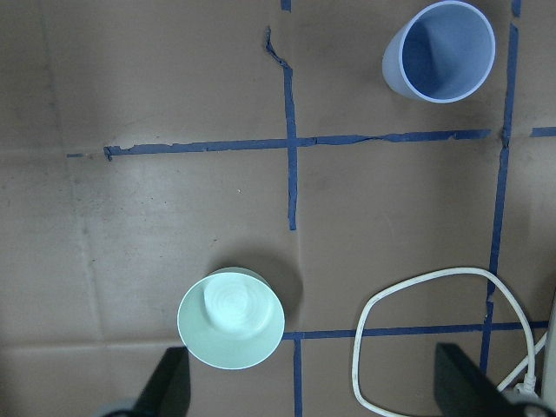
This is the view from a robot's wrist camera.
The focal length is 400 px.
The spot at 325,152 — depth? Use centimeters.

44.6 centimetres.

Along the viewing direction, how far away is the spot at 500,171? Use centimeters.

45.2 centimetres.

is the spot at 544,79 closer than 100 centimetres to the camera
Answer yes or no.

Yes.

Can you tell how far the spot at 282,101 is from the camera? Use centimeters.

43.2 centimetres.

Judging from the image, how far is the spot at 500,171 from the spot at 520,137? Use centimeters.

4.2 centimetres.

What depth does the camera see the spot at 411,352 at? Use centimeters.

50.8 centimetres.

